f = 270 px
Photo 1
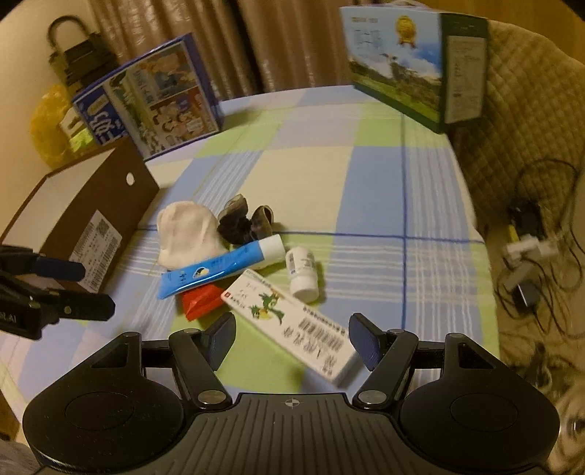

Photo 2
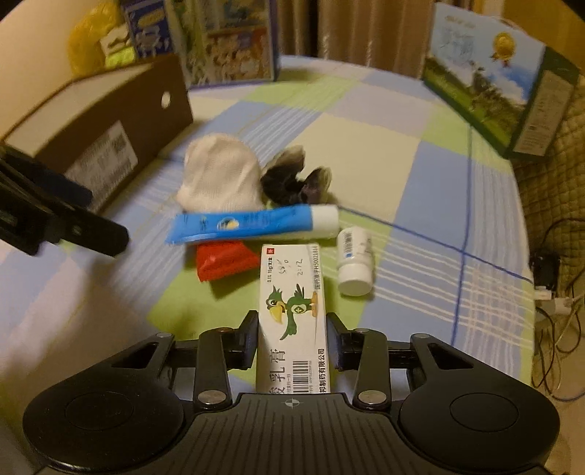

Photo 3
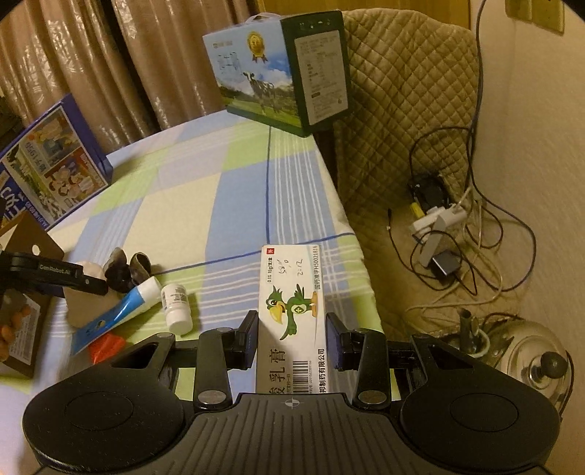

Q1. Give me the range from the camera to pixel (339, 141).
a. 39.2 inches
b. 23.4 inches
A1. b

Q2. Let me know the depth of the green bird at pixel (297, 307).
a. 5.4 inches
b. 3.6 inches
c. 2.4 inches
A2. a

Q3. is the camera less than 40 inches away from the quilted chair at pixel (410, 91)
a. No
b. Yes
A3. b

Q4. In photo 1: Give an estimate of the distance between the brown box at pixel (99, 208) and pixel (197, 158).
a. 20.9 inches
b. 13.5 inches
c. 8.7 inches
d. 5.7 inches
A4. c

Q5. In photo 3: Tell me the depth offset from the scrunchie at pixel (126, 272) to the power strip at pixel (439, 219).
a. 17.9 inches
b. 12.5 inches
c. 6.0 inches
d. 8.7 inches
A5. d

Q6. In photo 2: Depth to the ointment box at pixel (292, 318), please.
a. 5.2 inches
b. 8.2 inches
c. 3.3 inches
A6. a

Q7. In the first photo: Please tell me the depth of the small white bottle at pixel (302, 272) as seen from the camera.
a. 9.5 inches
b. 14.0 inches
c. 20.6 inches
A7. a

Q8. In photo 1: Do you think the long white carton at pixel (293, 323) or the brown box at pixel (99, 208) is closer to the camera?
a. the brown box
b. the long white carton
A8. b

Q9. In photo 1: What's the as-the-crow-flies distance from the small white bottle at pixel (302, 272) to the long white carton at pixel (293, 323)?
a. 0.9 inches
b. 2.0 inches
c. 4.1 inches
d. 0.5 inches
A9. b

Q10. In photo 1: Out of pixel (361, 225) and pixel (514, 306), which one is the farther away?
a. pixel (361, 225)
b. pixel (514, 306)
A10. b

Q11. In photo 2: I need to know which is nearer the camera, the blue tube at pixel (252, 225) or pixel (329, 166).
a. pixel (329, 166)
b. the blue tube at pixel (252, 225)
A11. b

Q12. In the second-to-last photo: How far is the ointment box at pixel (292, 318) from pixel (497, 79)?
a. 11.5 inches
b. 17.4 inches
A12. b

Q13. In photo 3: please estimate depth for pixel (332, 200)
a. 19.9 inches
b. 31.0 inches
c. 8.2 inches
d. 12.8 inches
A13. d

